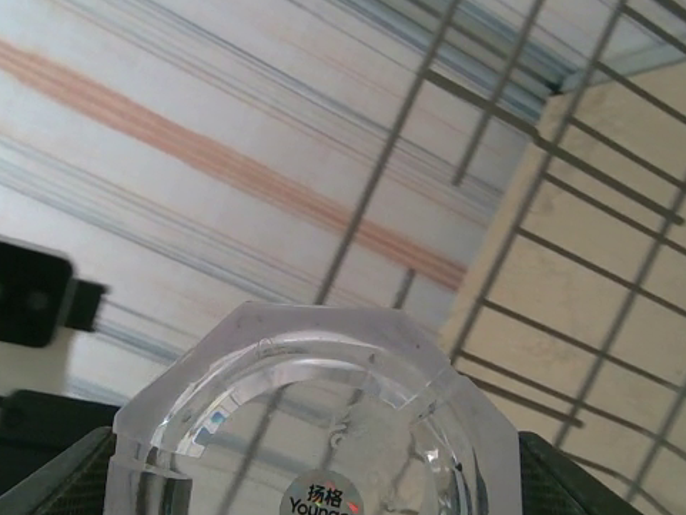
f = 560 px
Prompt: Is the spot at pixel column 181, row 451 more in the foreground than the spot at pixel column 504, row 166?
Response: yes

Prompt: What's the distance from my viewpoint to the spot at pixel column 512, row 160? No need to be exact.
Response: 70 centimeters

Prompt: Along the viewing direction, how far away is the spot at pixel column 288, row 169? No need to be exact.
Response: 64 centimeters

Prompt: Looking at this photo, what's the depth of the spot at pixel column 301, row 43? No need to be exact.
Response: 63 centimeters

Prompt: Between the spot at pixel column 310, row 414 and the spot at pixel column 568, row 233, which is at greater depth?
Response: the spot at pixel column 568, row 233

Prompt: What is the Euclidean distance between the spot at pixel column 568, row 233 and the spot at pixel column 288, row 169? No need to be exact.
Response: 30 centimeters

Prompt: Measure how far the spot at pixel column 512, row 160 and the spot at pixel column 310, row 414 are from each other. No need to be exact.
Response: 66 centimeters

